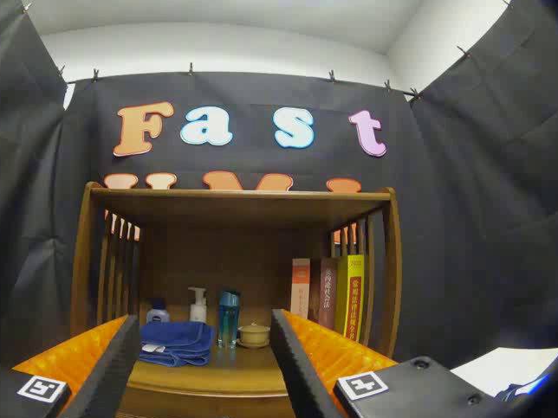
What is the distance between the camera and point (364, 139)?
1.434 metres
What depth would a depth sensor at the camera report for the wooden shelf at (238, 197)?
0.492 metres
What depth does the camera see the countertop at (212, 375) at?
0.462 metres
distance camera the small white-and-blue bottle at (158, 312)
0.673 metres
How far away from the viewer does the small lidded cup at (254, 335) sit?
0.661 metres
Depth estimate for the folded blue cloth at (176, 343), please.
0.507 metres
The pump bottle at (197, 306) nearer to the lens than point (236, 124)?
yes
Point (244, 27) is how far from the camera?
2.700 metres
